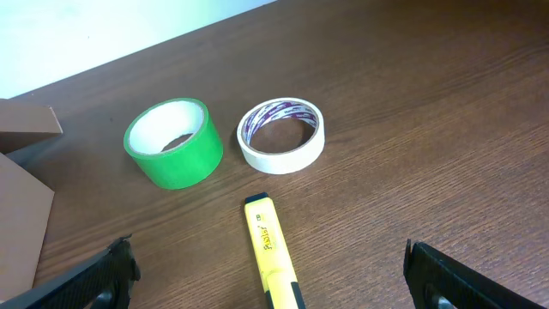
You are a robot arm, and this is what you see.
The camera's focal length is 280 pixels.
The Euclidean distance from the gripper fingertips to the container at (21, 215) is 29.7 cm.
The Euclidean distance from the gripper fingertips to the yellow highlighter at (270, 250) is 12.4 cm.
The Euclidean distance from the gripper fingertips to the white tape roll at (282, 135) is 22.7 cm.
